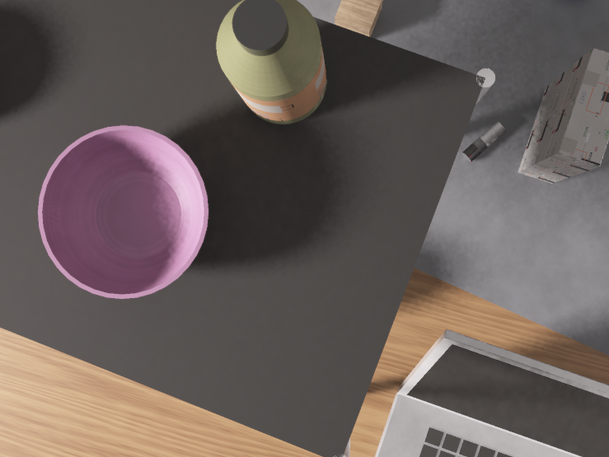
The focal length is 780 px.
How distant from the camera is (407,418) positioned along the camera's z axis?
83.4cm

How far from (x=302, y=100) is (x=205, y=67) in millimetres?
103

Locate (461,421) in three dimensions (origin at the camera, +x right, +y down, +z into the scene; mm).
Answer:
(166, 205, 831)

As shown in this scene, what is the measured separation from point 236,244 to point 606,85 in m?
0.357

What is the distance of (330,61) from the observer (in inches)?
22.41

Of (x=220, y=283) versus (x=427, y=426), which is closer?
(x=220, y=283)

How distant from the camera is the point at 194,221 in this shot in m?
0.555

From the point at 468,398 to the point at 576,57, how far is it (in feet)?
1.261

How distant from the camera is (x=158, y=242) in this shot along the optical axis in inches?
22.40

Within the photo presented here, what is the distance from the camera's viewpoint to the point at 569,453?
81.9 centimetres

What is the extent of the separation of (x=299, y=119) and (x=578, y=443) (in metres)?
0.452

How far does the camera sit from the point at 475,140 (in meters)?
0.840

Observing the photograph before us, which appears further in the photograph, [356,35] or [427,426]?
[427,426]

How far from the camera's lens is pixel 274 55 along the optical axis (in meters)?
0.442

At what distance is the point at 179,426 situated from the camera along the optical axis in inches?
33.91

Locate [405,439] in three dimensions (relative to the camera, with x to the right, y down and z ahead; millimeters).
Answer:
(108, 225, 834)
